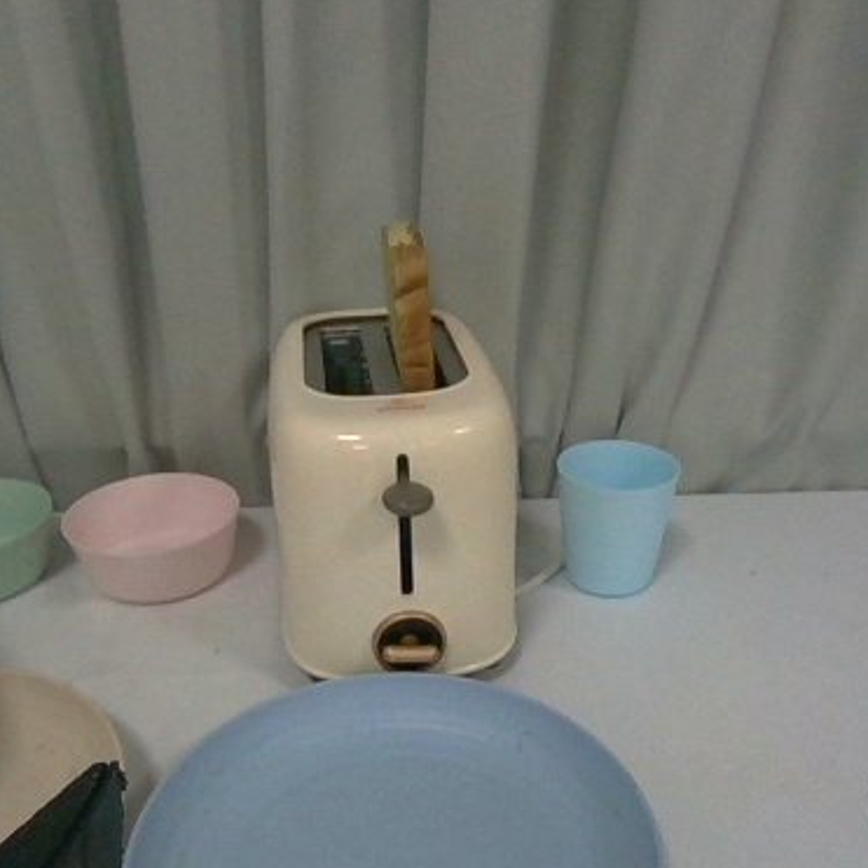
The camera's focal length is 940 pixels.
To fit around the toaster, the fingers should spread 12.6 cm.
